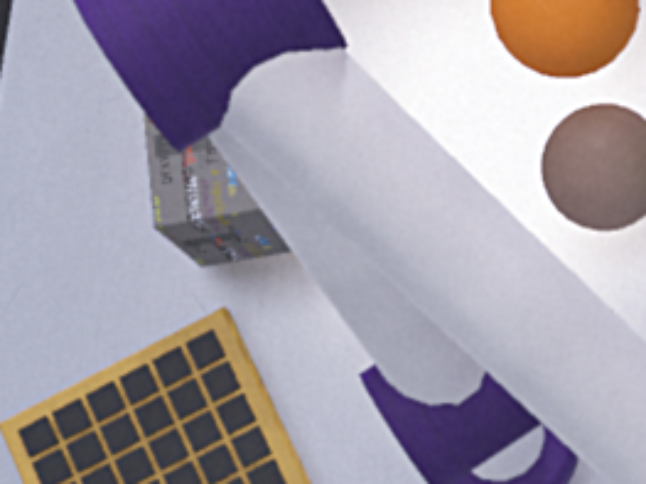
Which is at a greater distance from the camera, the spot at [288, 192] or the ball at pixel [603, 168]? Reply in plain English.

The ball at pixel [603, 168] is the farther one.

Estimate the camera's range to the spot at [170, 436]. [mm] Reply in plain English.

820 mm, roughly.

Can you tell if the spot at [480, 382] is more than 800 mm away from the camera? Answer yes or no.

No

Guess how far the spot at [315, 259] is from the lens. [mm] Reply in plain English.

I'd say 561 mm.

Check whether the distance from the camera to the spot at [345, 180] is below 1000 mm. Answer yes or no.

Yes

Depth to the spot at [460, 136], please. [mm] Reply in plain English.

847 mm, roughly.

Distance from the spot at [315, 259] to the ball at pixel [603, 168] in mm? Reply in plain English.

roughly 245 mm

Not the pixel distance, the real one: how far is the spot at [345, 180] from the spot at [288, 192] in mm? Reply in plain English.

Roughly 38 mm in a straight line.

